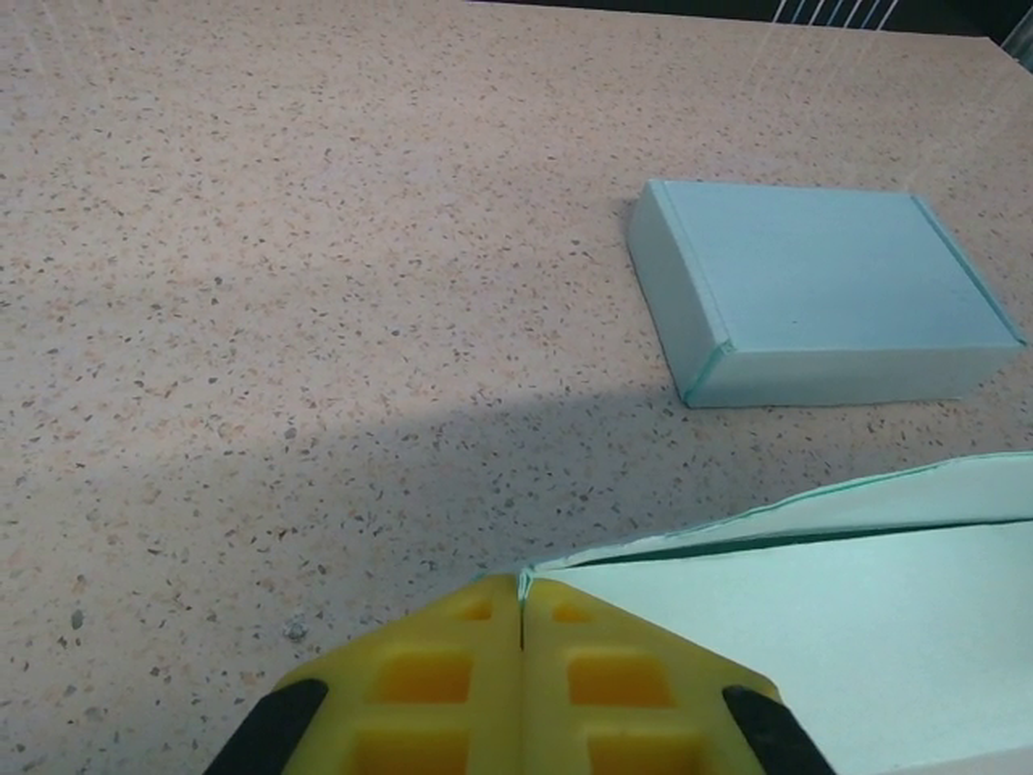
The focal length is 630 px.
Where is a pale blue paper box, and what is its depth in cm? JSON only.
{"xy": [794, 297], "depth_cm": 26.5}
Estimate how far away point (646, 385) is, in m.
0.277
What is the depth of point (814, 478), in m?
0.264
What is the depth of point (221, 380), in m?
0.243
